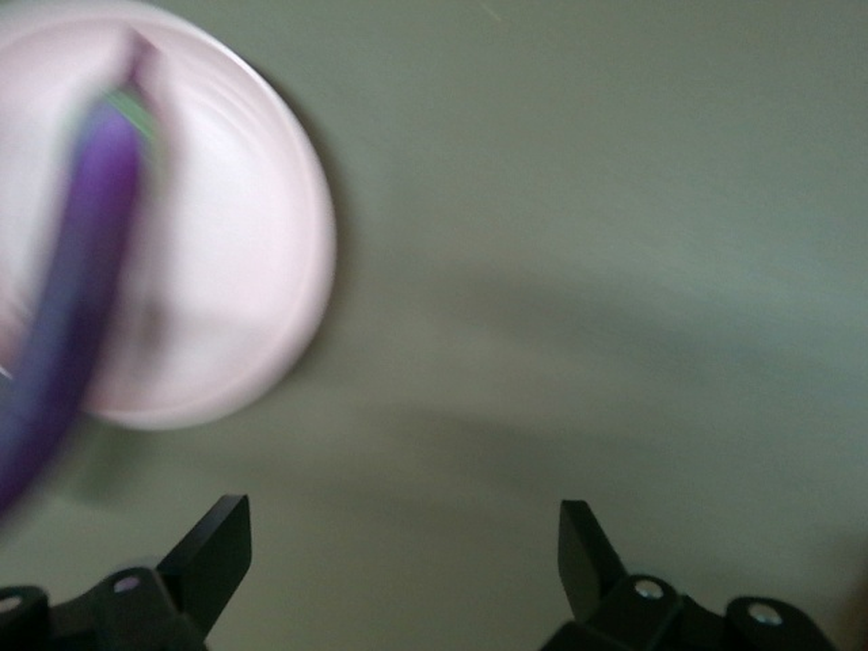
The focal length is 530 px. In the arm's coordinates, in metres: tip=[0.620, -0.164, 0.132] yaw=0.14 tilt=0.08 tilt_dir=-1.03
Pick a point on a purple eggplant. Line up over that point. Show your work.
Purple eggplant: at (58, 358)
Spot straight below the gripper: (412, 405)
Error right in the image ≈ -0.148 m
Error up in the image ≈ 0.044 m
Image right, in the arm's axes = (cos(yaw), sin(yaw)) = (cos(0.14), sin(0.14)) = (0.990, 0.140)
Image up, in the arm's axes = (-sin(yaw), cos(yaw)) = (-0.140, 0.990)
Move = error right × image right + error up × image up = -0.148 × (0.990, 0.140) + 0.044 × (-0.140, 0.990) = (-0.153, 0.023) m
Target = tip + move = (0.620, -0.164) + (-0.153, 0.023) = (0.467, -0.141) m
Length of the move = √((-0.153)² + 0.023²) = 0.155 m
Lined up already (within 0.02 m)? 0.155 ≥ 0.02, so no
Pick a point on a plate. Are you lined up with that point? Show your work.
Plate: at (227, 278)
Spot straight below the gripper: (412, 405)
Error right in the image ≈ -0.092 m
Error up in the image ≈ 0.075 m
Image right, in the arm's axes = (cos(yaw), sin(yaw)) = (cos(0.14), sin(0.14)) = (0.990, 0.140)
Image up, in the arm's axes = (-sin(yaw), cos(yaw)) = (-0.140, 0.990)
Move = error right × image right + error up × image up = -0.092 × (0.990, 0.140) + 0.075 × (-0.140, 0.990) = (-0.102, 0.061) m
Target = tip + move = (0.620, -0.164) + (-0.102, 0.061) = (0.518, -0.103) m
Length of the move = √((-0.102)² + 0.061²) = 0.119 m
Lined up (within 0.02 m)? 0.119 ≥ 0.02, so no
